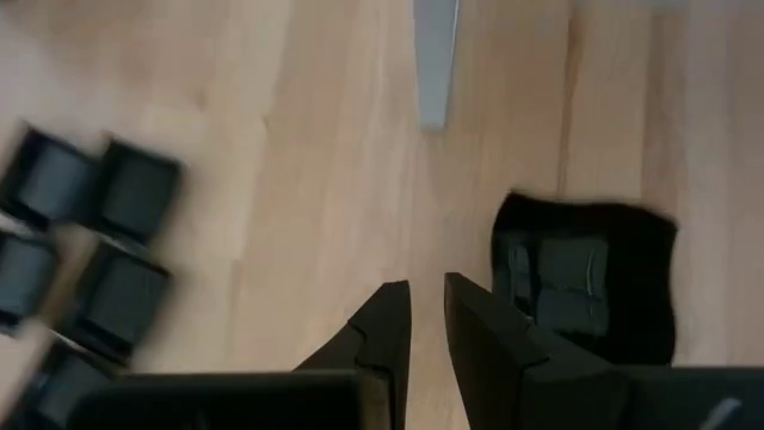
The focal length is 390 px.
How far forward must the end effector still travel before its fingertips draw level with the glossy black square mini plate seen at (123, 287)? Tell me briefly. Close to 0.113 m.
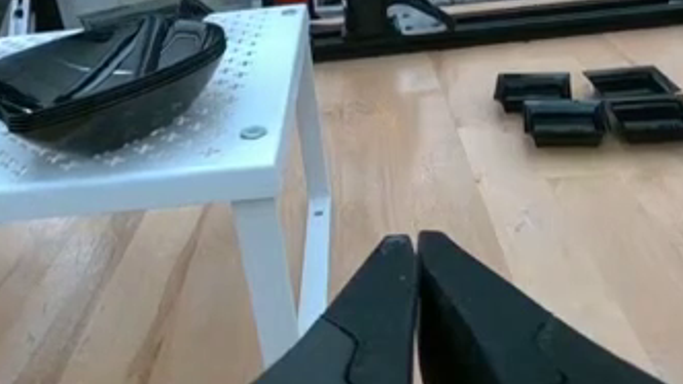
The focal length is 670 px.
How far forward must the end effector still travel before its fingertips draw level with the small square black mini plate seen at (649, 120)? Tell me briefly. Close to 0.374 m.
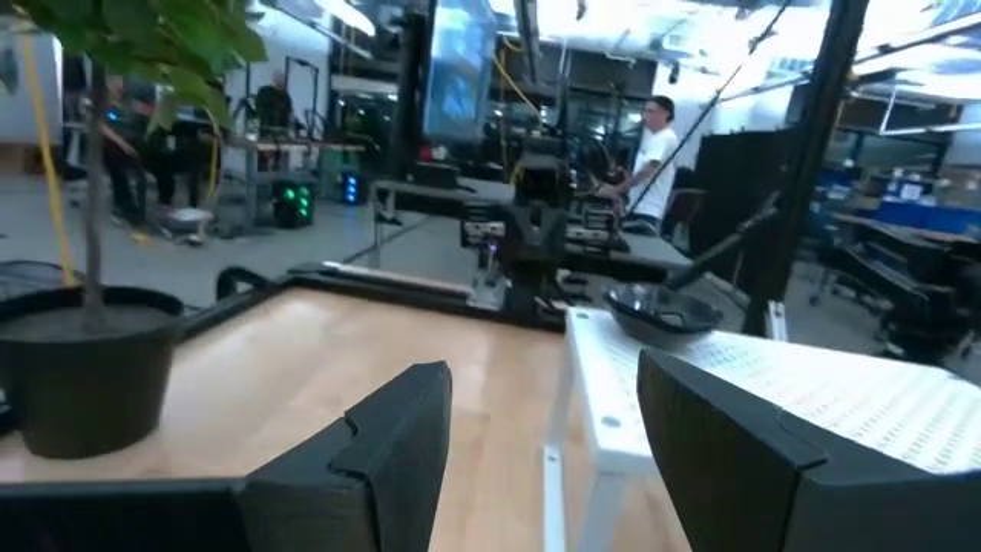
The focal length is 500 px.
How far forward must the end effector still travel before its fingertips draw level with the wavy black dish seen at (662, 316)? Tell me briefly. Close to 0.223 m.
